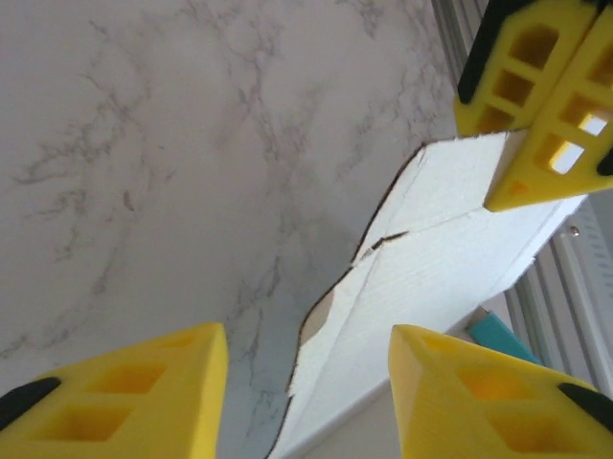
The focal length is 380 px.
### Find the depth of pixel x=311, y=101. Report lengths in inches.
13.3 inches

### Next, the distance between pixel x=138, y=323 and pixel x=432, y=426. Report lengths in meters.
0.196 meters

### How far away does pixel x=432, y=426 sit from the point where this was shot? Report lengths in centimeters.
6.7 centimeters

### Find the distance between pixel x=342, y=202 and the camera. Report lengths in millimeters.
306 millimeters

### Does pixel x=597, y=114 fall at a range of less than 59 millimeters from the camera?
nope

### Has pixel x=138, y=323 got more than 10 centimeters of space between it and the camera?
yep

